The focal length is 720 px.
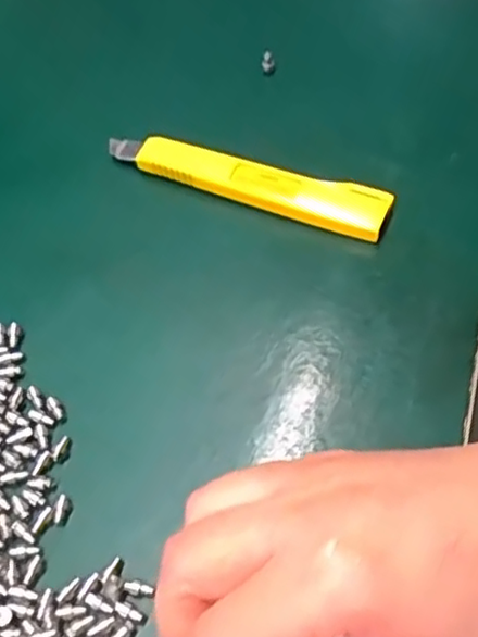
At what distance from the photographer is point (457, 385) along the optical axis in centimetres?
26.6

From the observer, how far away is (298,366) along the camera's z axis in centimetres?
27.5

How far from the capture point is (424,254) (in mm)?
296

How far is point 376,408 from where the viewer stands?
263mm

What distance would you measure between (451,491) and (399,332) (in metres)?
0.092

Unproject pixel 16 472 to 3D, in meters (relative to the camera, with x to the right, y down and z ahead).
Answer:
(-0.081, 0.056, 0.262)

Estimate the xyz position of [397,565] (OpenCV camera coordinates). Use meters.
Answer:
(0.040, 0.063, 0.180)

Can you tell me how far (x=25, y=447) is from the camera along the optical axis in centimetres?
26.6

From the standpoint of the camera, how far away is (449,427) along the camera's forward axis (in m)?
0.255

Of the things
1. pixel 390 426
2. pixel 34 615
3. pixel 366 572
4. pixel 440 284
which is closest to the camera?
pixel 366 572

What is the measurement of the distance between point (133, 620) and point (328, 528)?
85 mm

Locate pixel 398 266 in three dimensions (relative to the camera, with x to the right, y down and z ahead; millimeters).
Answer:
(65, -21, 294)

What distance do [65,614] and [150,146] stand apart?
0.656 feet

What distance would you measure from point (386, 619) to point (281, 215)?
0.585 feet

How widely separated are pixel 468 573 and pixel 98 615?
12.3 centimetres

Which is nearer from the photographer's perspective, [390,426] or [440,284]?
[390,426]

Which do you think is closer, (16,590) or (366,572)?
(366,572)

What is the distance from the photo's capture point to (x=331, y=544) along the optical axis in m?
0.183

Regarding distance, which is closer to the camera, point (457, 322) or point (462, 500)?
point (462, 500)

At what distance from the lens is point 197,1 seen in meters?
0.523

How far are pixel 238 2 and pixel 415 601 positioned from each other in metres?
0.439

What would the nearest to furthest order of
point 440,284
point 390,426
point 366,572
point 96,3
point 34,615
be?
point 366,572 → point 34,615 → point 390,426 → point 440,284 → point 96,3

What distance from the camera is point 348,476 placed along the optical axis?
8.01 inches
